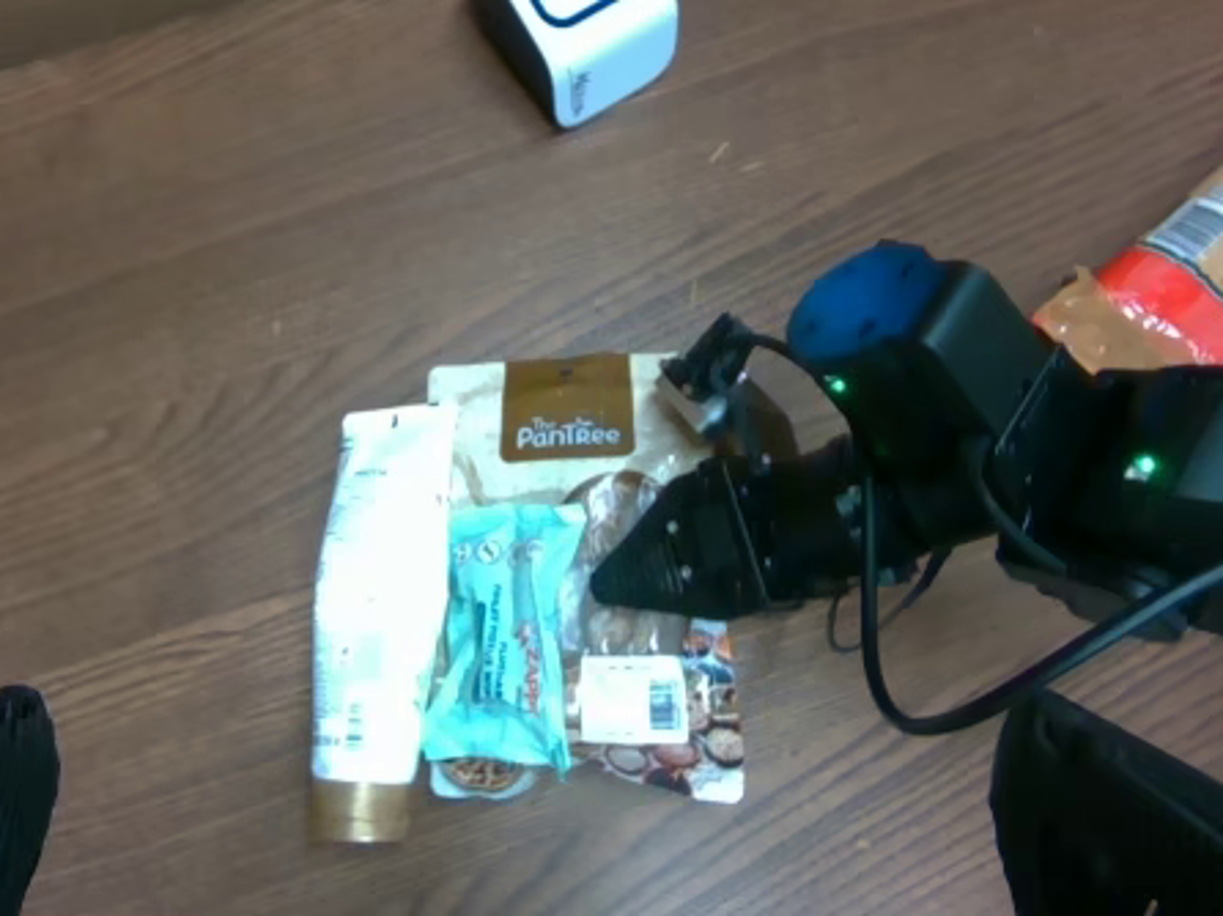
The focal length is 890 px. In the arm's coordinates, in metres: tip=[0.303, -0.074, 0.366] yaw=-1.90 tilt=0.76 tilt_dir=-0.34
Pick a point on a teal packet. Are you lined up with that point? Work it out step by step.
Teal packet: pixel (497, 711)
Spot straight below the gripper: (495, 714)
Gap right in the picture ≈ 0.002 m
Gap up in the picture ≈ 0.002 m
Picture right, in the arm's axes = (cos(yaw), sin(yaw)) = (cos(-1.90), sin(-1.90)) = (-0.323, -0.946)
Picture up, in the arm's axes = (-sin(yaw), cos(yaw)) = (0.946, -0.323)
Move = gap right × picture right + gap up × picture up = 0.002 × (-0.323, -0.946) + 0.002 × (0.946, -0.323) = (0.001, -0.003) m
Goal = tip + move = (0.303, -0.074) + (0.001, -0.003) = (0.304, -0.077) m
Length of the move = √(0.001² + (-0.003)²) = 0.003 m
Lined up (within 0.02 m)? 0.003 < 0.02, so yes
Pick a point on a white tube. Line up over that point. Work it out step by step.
White tube: pixel (382, 558)
Spot straight below the gripper: (495, 714)
Gap right in the picture ≈ -0.057 m
Gap up in the picture ≈ 0.075 m
Picture right, in the arm's axes = (cos(yaw), sin(yaw)) = (cos(-1.90), sin(-1.90)) = (-0.323, -0.946)
Picture up, in the arm's axes = (-sin(yaw), cos(yaw)) = (0.946, -0.323)
Move = gap right × picture right + gap up × picture up = -0.057 × (-0.323, -0.946) + 0.075 × (0.946, -0.323) = (0.089, 0.030) m
Goal = tip + move = (0.303, -0.074) + (0.089, 0.030) = (0.392, -0.044) m
Length of the move = √(0.089² + 0.030²) = 0.094 m
Lined up already (within 0.02 m)? 0.094 ≥ 0.02, so no
